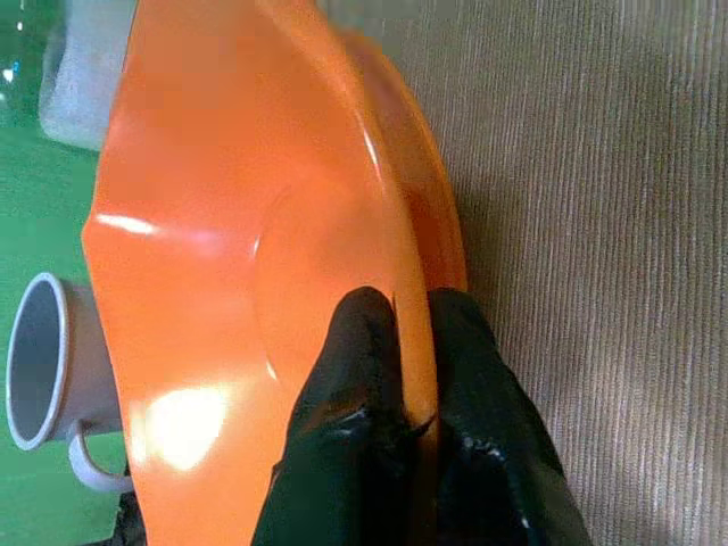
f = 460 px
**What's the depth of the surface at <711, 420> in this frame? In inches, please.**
It's about 3.5 inches away.

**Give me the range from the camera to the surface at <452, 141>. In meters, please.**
Depth: 0.150 meters.

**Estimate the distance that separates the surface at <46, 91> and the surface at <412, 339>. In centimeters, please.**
~27.5 centimeters

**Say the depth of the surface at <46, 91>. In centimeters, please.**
The surface at <46, 91> sits about 24.6 centimeters away.

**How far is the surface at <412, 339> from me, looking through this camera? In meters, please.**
Around 0.066 meters.

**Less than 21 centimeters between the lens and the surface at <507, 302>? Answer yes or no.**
yes

